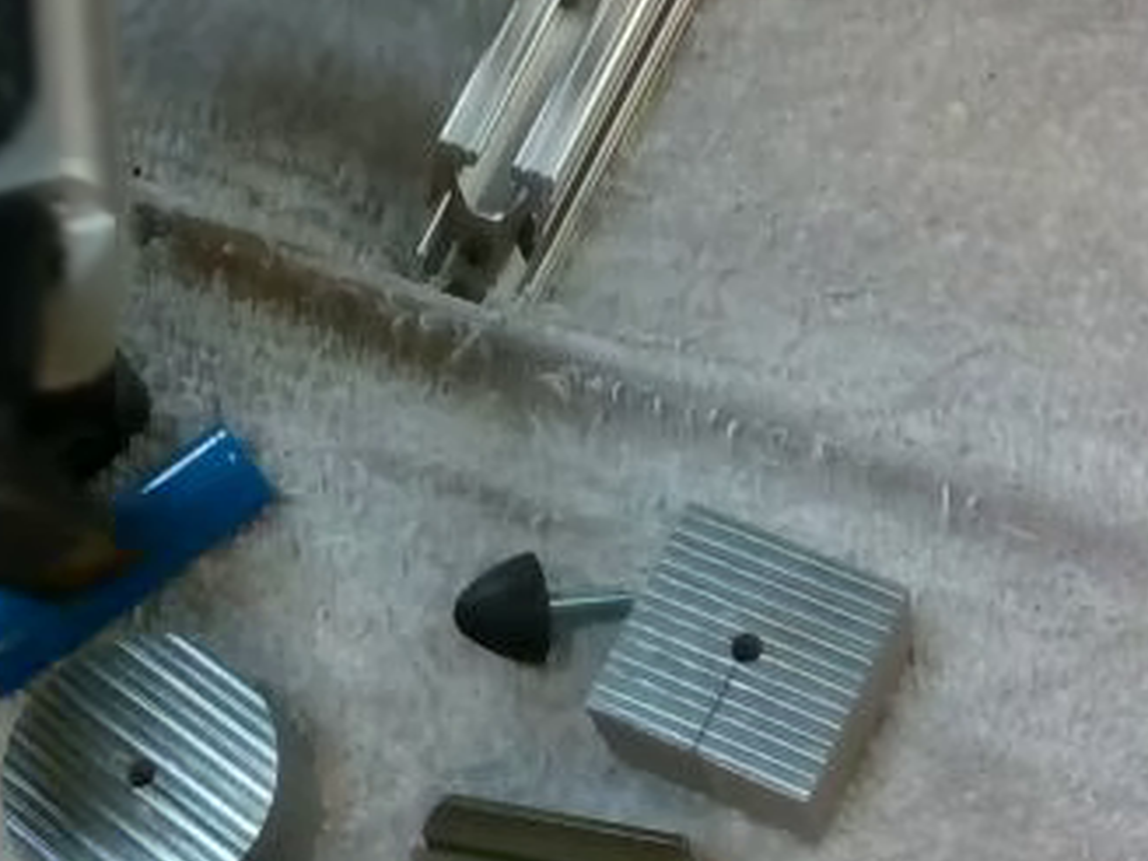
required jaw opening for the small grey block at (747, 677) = 41mm
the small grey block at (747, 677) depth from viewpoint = 339mm
